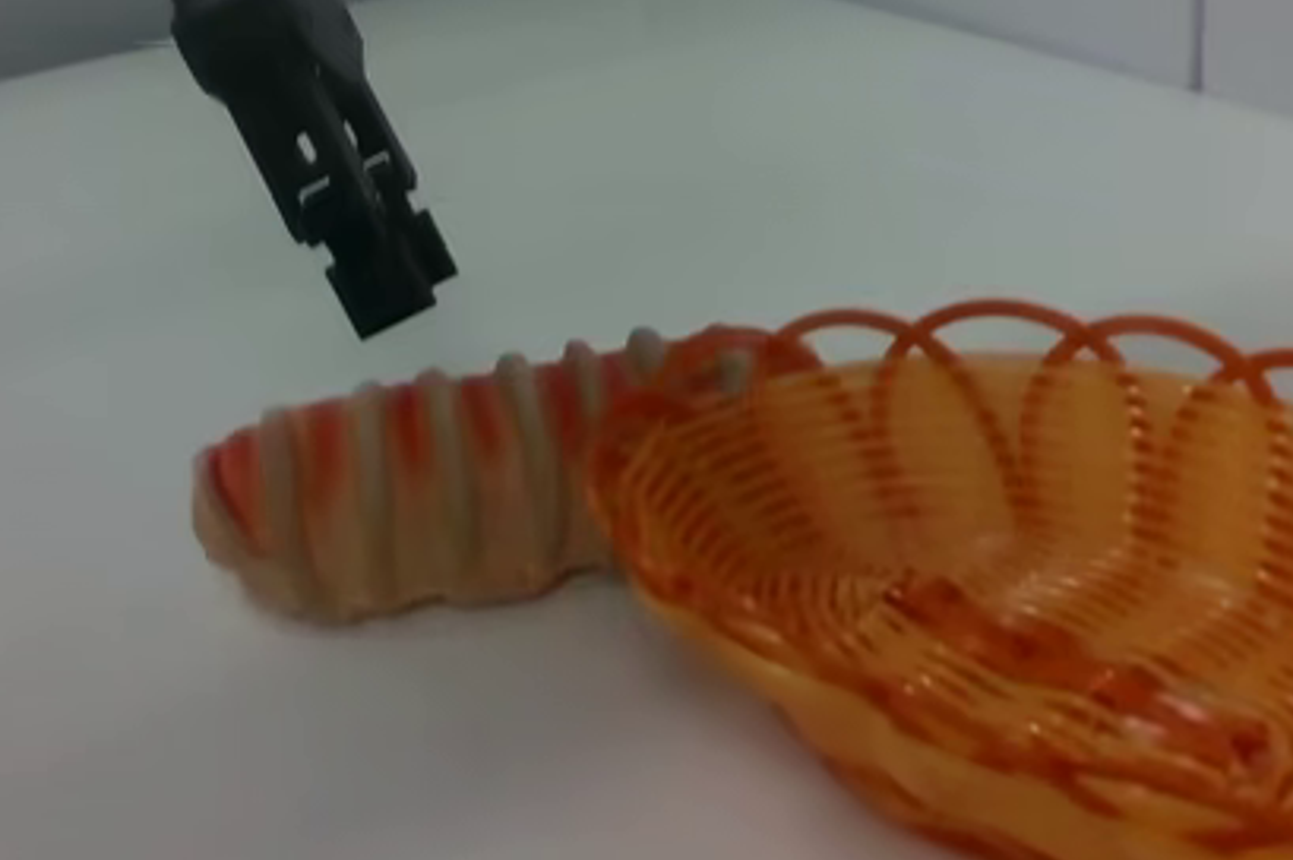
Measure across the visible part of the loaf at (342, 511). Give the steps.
Actual size: about 8.5 cm
Edge pixels: (200, 539), (585, 465)
Size in the image = sqrt((585 - 200)^2 + (539 - 465)^2) = 392 px
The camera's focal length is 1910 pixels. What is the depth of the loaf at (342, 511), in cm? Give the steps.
Distance = focal length * actual size / size in the image = 1910 * 8.5 / 392 = 41.4 cm
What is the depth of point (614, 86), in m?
0.789
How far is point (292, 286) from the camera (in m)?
0.614
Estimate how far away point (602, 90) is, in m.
0.786
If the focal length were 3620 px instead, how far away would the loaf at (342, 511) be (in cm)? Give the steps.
Distance = focal length * actual size / size in the image = 3620 * 8.5 / 392 = 78.5 cm
